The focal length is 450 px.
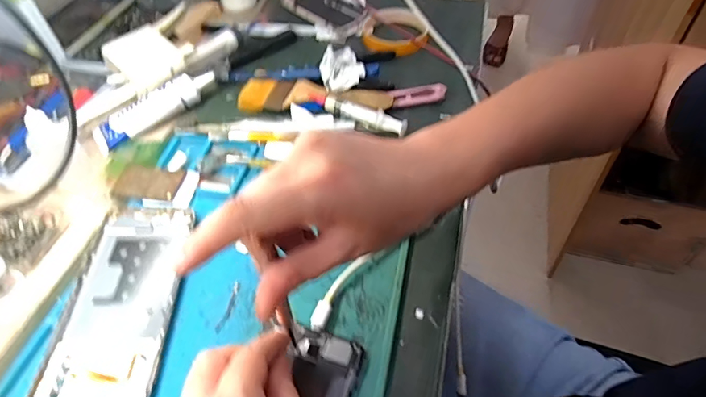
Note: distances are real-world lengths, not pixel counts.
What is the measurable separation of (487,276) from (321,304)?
985 mm

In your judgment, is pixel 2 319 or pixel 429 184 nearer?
pixel 429 184

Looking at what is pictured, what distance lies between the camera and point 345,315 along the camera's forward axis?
0.320 meters

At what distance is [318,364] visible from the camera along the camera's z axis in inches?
11.42

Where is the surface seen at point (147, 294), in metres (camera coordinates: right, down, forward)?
(-0.153, 0.072, 0.334)

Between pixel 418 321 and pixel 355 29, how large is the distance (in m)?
0.397

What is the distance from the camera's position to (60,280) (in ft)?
1.177

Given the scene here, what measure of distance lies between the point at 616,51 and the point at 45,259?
19.13 inches

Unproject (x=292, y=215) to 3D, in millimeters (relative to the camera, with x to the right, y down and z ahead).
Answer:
(-29, 8, 213)

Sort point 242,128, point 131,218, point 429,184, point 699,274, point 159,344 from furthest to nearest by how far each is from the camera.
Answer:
point 699,274 > point 242,128 > point 131,218 > point 159,344 > point 429,184

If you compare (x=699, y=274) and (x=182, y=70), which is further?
(x=699, y=274)

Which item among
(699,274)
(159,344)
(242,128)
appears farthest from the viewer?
(699,274)

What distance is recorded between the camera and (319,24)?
587 mm

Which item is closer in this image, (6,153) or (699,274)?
(6,153)

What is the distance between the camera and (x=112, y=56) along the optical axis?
466mm

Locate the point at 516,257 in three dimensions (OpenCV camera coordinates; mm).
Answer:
(442, 160, 1212)

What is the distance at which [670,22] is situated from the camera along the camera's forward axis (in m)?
0.722

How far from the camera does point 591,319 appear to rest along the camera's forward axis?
1156mm

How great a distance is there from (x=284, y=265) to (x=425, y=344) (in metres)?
0.128

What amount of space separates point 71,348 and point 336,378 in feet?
0.601

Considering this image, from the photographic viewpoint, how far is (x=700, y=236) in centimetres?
102.6

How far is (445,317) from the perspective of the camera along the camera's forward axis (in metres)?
0.317

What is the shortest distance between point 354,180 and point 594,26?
1033mm
